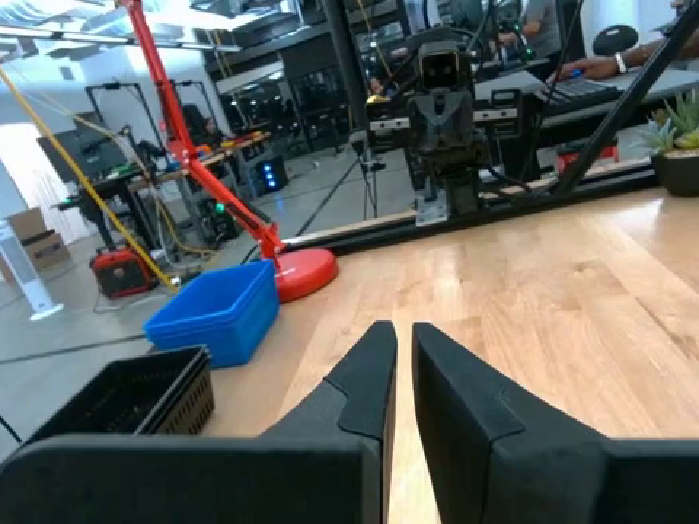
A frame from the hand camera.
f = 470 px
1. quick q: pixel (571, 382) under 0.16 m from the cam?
nope
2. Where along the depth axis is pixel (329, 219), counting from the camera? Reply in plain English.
The camera's distance to pixel (329, 219) comes out to 3.68 m.
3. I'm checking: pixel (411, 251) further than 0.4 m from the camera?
yep
